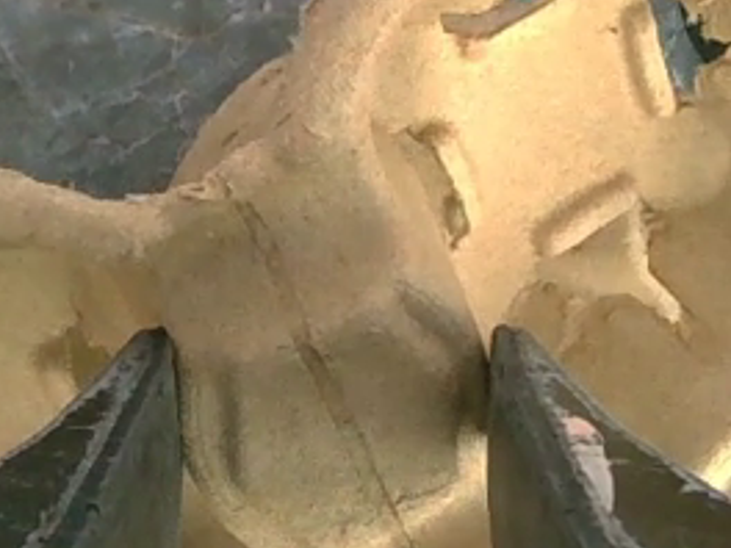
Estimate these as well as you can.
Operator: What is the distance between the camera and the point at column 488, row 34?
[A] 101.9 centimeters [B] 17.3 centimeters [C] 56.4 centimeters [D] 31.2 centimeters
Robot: B
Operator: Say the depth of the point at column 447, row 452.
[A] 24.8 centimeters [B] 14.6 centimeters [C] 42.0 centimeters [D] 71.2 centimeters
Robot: B
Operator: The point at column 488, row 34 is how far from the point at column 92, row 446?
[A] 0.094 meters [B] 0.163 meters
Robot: A
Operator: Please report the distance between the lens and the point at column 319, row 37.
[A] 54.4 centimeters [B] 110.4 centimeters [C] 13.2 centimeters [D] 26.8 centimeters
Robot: C
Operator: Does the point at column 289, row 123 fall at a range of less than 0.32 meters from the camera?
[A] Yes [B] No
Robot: A
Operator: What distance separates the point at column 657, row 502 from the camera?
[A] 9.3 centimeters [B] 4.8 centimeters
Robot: A
